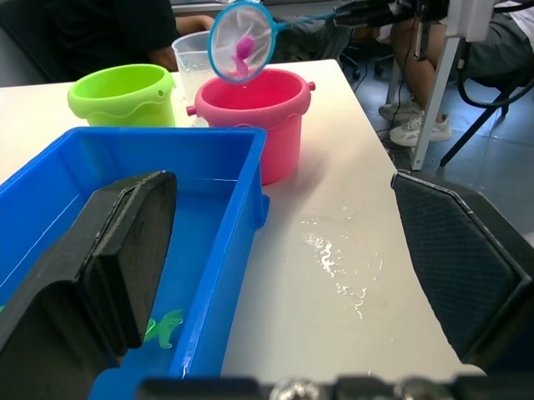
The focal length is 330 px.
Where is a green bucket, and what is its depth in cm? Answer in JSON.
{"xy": [118, 104], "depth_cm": 32.5}
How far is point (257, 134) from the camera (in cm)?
26.9
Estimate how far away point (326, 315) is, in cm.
22.0
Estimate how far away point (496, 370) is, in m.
0.061
